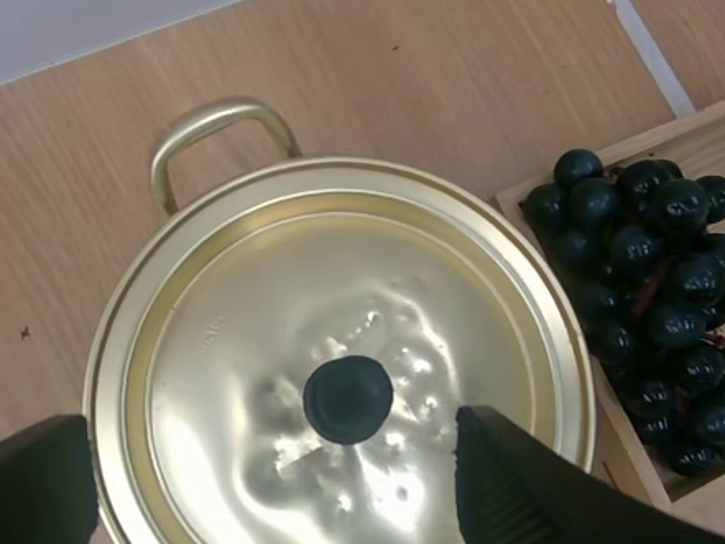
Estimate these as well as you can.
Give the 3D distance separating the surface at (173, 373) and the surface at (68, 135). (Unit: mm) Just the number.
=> 153
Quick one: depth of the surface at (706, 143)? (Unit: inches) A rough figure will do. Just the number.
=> 13
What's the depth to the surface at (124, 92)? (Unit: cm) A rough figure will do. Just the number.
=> 31
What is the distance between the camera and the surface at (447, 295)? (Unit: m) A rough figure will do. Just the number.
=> 0.23
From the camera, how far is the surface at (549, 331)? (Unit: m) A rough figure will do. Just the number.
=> 0.23
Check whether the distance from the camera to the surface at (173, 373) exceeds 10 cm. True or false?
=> True.
